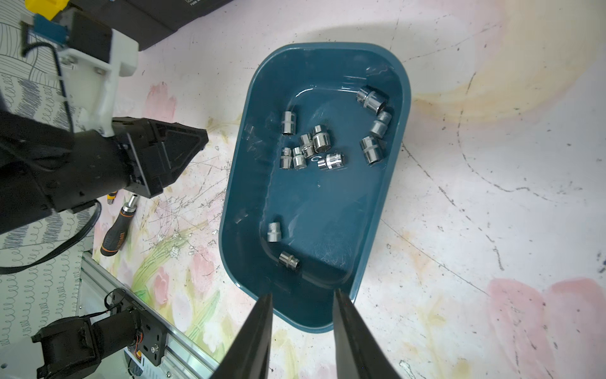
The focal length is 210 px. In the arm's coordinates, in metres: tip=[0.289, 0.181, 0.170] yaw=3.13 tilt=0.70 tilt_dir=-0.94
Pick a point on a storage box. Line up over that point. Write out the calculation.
Storage box: pixel (327, 203)
Spot straight below the gripper: (364, 245)
Gap right in the image ≈ -0.043 m
Gap up in the image ≈ 0.042 m
Image right, in the arm's axes = (cos(yaw), sin(yaw)) = (cos(3.13), sin(3.13)) = (-1.000, 0.012)
Image up, in the arm's axes = (-sin(yaw), cos(yaw)) = (-0.012, -1.000)
Move = gap right × image right + gap up × image up = -0.043 × (-1.000, 0.012) + 0.042 × (-0.012, -1.000) = (0.042, -0.043) m
New position = tip + move = (0.289, 0.181) + (0.042, -0.043) = (0.331, 0.138) m
Length of the move = √(0.042² + (-0.043)²) = 0.060 m
Lined up before the move (within 0.02 m)? 0.060 ≥ 0.02, so no
